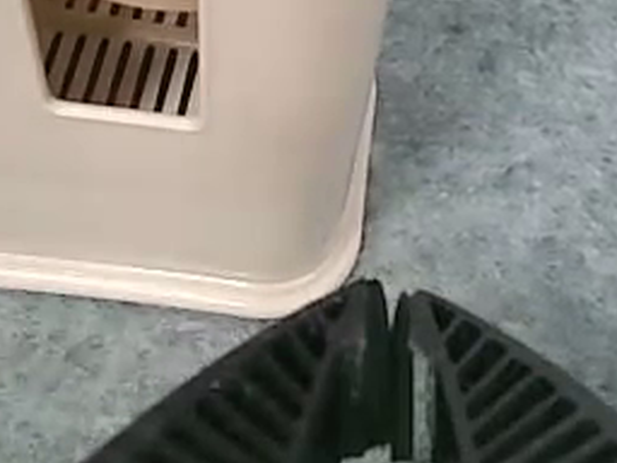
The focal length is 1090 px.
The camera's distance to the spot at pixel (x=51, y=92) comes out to 15 cm.
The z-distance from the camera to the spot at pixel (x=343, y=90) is 15 cm.
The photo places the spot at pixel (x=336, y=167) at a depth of 16 cm.
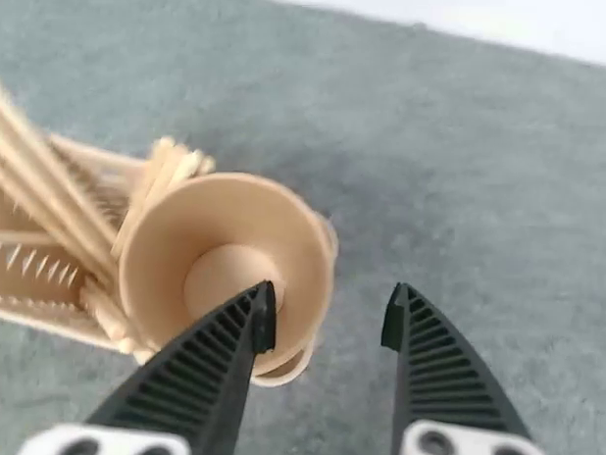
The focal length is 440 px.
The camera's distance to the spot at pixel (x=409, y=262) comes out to 37 cm.
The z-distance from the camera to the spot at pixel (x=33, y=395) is 31 cm.
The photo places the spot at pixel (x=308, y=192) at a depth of 37 cm.
